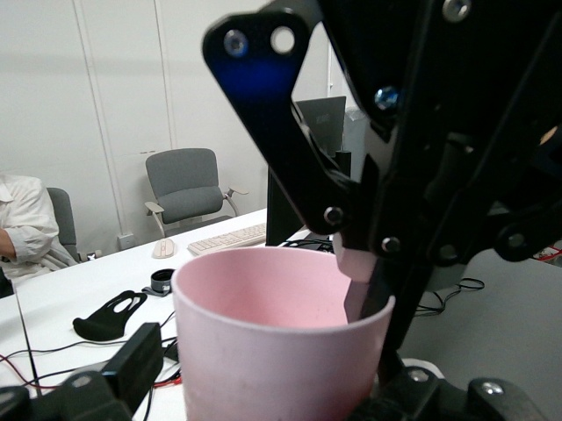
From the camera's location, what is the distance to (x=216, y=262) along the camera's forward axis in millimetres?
146

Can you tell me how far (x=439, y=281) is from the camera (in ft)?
0.384

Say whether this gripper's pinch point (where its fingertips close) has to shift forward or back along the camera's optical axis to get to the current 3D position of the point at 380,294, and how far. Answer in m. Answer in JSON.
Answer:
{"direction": "back", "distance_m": 0.050}

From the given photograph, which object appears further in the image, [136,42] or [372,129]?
[136,42]

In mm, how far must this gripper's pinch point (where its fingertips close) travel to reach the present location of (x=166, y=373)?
559

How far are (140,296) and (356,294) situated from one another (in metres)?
0.860

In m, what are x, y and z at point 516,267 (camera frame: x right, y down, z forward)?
(0.666, 0.154, 0.964)

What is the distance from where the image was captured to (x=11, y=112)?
1655 millimetres

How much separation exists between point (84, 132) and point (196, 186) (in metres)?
0.686

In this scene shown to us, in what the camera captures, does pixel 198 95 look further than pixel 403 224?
Yes

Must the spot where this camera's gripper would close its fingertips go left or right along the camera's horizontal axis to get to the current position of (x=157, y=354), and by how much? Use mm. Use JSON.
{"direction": "left", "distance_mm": 44}

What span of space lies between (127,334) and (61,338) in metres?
0.143

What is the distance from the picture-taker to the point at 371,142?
105mm

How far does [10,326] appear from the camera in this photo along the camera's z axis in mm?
760

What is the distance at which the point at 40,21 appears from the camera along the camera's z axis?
5.356ft

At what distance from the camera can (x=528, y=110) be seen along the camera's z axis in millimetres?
89

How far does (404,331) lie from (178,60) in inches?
91.65

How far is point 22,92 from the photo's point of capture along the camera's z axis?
165.9 cm

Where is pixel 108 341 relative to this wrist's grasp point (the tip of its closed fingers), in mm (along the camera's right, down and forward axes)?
(-359, 207, 547)

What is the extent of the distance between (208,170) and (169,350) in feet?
5.539

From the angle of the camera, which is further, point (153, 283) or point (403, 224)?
point (153, 283)

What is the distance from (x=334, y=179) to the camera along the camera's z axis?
0.103m

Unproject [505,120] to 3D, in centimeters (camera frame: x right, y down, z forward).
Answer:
(5.9, -2.5, 9.0)

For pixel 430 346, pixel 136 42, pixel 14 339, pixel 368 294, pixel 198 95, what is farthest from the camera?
pixel 198 95

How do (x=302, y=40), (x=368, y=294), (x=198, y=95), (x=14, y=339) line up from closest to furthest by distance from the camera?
(x=302, y=40) → (x=368, y=294) → (x=14, y=339) → (x=198, y=95)

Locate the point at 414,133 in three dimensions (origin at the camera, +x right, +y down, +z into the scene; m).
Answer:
(0.035, -0.021, 0.090)

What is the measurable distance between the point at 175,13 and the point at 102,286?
178.0 centimetres
